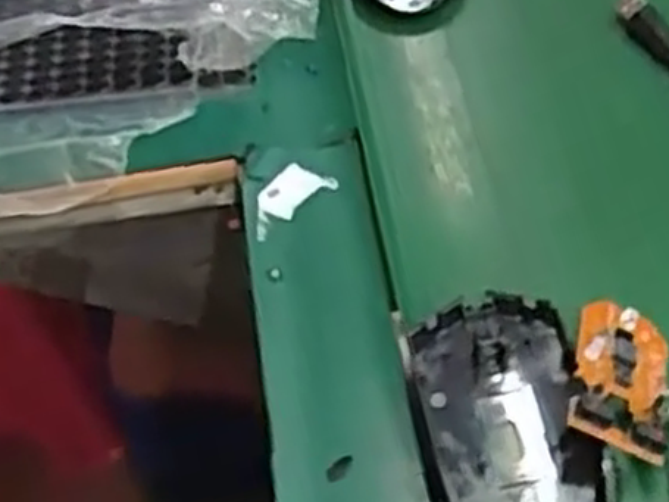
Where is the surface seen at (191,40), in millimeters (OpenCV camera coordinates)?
(-64, -97, 501)

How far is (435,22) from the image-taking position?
52.9 cm

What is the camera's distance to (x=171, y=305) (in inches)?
23.69

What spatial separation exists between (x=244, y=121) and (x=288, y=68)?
3.4 cm

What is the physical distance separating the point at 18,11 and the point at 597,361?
314 millimetres

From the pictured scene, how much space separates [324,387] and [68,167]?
150 millimetres

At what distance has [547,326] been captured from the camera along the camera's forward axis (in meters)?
0.412

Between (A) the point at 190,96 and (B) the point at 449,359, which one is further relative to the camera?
(A) the point at 190,96

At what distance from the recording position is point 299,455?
39.9 centimetres

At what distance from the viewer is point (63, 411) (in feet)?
4.092

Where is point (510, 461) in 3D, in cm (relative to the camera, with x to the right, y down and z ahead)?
(6.4, 7.5, 39.1)

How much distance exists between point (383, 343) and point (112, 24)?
0.664ft

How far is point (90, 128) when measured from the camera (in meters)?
0.488

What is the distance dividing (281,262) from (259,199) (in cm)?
3.1

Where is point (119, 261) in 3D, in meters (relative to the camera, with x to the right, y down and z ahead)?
(-0.107, 0.004, 0.566)

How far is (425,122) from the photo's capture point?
48.5 centimetres

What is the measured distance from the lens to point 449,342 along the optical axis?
0.421 metres

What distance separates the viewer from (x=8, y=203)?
467 millimetres

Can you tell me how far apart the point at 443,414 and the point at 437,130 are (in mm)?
141
